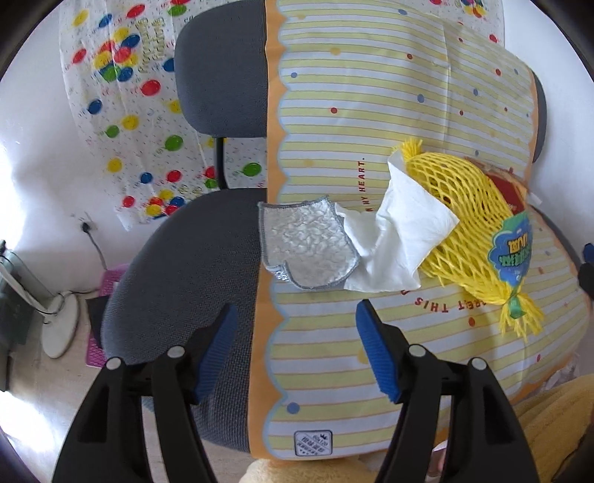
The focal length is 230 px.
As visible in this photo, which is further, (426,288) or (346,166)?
(346,166)

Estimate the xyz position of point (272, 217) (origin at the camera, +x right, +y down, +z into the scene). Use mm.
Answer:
(-29, -40, 277)

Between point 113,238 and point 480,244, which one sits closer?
point 480,244

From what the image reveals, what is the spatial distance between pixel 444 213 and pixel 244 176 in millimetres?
513

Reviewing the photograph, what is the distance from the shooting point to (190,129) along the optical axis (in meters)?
0.445

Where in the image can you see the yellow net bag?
[468,230]

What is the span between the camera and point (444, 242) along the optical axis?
0.584 ft

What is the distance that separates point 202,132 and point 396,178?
30.7 centimetres

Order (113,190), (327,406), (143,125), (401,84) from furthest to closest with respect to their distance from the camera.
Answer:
(113,190) > (143,125) > (401,84) > (327,406)

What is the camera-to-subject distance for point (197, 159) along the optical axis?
510 millimetres

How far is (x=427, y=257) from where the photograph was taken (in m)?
0.189

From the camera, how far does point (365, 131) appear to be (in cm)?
28.4

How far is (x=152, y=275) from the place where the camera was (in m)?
0.227

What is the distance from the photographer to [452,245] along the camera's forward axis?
0.174 m

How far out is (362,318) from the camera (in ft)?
0.340

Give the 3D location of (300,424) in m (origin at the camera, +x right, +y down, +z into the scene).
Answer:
(0.003, 0.126, 0.131)

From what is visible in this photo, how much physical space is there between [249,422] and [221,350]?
0.325 ft

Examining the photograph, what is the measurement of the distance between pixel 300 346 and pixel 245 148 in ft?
1.629
